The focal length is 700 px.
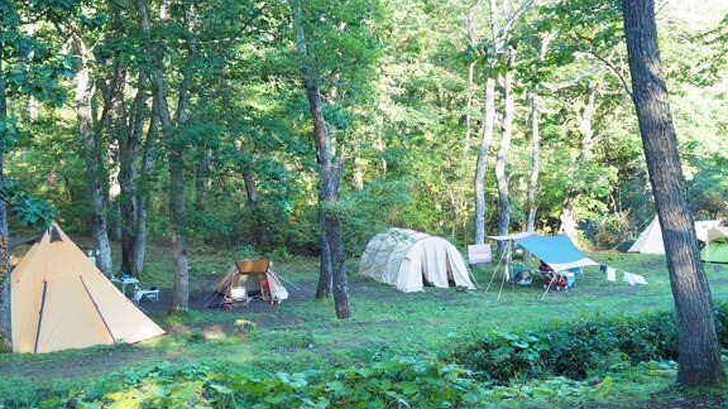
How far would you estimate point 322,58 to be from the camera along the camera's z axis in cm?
1253

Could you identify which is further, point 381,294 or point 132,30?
point 381,294

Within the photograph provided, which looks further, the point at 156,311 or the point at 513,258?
the point at 513,258

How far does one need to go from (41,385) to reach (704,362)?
22.1 ft

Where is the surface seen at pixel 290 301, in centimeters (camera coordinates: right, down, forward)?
(-190, 249, 1812)

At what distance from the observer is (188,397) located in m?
4.94

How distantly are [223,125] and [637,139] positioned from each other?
1802cm

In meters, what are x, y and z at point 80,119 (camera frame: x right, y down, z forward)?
(-7.13, -2.14, 17.76)

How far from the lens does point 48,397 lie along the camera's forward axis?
6.93m

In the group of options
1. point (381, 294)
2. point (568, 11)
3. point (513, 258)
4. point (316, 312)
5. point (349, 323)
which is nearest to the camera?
point (568, 11)

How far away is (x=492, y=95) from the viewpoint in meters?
23.2

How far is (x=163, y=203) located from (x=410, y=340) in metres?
22.1

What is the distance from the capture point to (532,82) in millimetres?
7007

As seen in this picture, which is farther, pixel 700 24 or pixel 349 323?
pixel 700 24

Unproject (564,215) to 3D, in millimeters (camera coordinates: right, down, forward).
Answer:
(8573, 460, 29895)

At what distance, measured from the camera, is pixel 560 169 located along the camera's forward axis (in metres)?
27.4

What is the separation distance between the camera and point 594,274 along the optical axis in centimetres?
2229

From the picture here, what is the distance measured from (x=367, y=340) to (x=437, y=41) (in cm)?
1834

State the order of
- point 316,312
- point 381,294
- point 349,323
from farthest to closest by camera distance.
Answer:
point 381,294 → point 316,312 → point 349,323

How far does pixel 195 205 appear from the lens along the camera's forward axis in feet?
56.3

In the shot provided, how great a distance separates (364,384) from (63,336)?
28.4 feet

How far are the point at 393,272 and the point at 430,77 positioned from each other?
8777mm

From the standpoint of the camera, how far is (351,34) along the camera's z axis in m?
12.5
